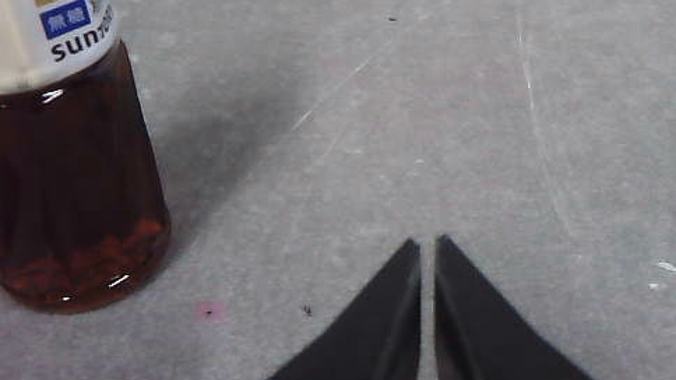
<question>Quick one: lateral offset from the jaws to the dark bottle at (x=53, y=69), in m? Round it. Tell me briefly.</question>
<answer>0.10 m left.</answer>
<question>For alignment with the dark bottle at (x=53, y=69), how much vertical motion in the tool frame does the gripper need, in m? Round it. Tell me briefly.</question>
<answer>Go 0.02 m up.</answer>
